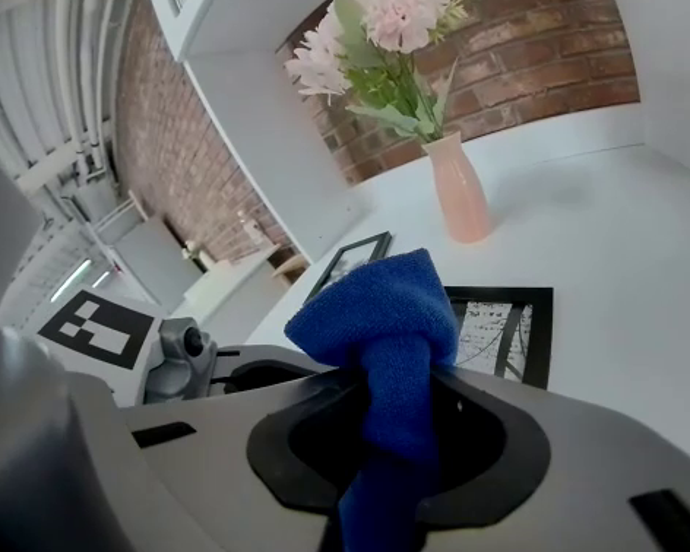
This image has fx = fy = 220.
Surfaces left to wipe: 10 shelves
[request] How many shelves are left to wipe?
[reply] There are 10 shelves left to wipe.
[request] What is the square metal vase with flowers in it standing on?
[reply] The vase is rounded, not square; it's on a white surface.
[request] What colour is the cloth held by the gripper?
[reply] Blue.
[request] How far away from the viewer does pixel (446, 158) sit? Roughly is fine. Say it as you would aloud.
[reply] Nineteen centimetres.
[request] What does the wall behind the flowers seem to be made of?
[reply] It seems to be made of brick.
